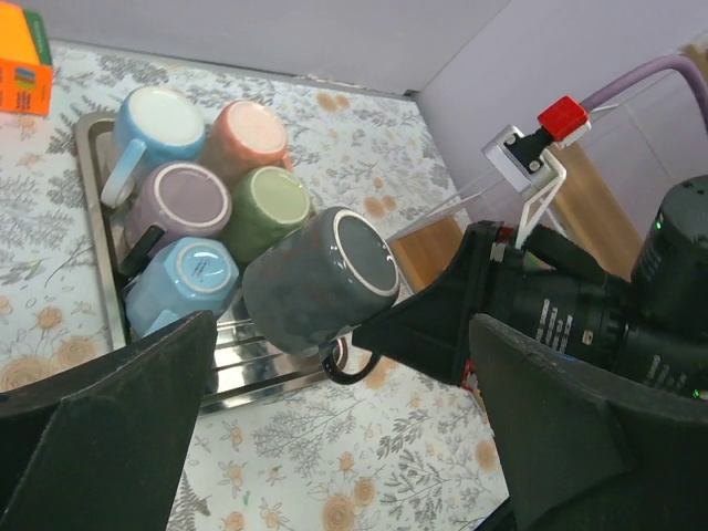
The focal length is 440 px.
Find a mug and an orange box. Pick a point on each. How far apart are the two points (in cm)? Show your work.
Mug: pixel (158, 127), depth ≈ 41.7 cm
Orange box: pixel (25, 54), depth ≈ 38.9 cm
Offset across the image ≈ 12.3 cm
Depth offset = 41.7 - 38.9 = 2.8 cm
Distance = sqrt(offset across the image^2 + depth offset^2) = sqrt(12.3^2 + 2.8^2) = 12.6 cm
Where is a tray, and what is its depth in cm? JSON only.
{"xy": [251, 371], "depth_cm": 46.9}
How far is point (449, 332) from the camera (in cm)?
27.4
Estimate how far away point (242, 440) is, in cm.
43.6
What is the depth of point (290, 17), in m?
0.62
